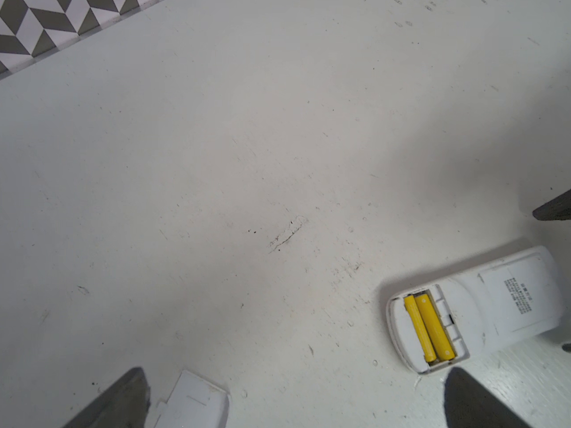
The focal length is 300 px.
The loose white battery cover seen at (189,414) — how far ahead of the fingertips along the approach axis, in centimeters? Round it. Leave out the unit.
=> 6
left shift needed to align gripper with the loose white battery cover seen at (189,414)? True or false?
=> True.
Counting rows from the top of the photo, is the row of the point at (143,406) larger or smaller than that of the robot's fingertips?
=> Larger.
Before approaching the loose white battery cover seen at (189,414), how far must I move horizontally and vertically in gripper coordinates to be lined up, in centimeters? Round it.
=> left: 7 and down: 11
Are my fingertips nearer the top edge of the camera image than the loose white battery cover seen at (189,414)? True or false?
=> True.
